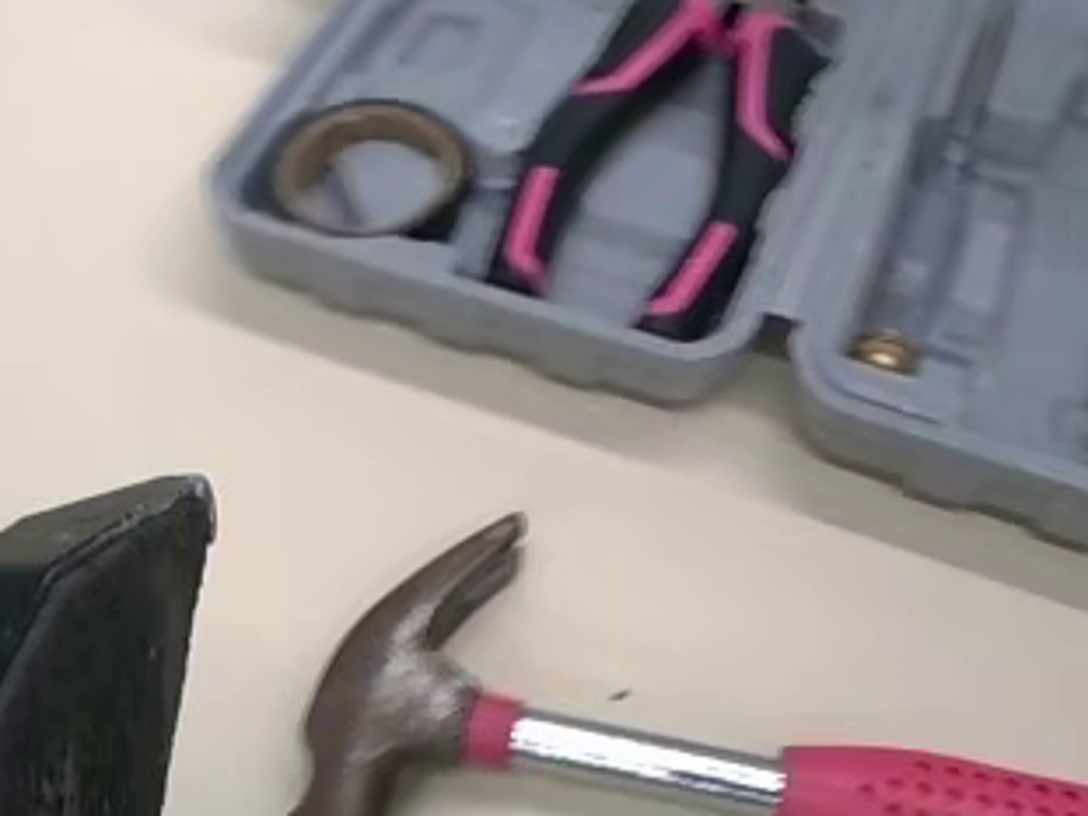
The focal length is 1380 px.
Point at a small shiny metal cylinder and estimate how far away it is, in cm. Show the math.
Pixel: (743, 786)
Endpoints: (511, 736), (781, 793)
Span in pixels = √((781 − 511)² + (793 − 736)²) = 276 px
Physical span ≈ 4.4 cm
Depth = focal length × physical span / span in pixels = 1380 × 4.4 / 276 = 22.0 cm
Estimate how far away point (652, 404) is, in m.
0.271
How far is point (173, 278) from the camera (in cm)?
28.9
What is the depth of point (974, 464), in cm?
24.7
